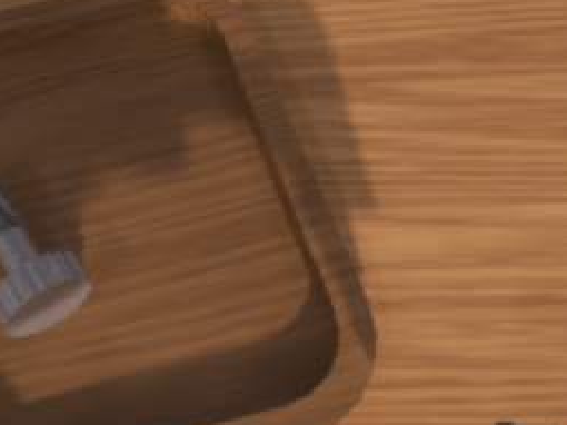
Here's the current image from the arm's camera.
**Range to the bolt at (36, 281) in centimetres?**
12.6 centimetres.

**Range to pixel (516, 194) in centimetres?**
17.3 centimetres.

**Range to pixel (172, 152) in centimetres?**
16.3 centimetres.

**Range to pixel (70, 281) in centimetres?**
13.0 centimetres.

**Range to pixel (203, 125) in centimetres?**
16.7 centimetres.

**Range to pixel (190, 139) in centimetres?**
16.5 centimetres.

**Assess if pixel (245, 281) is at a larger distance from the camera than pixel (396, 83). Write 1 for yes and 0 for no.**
0

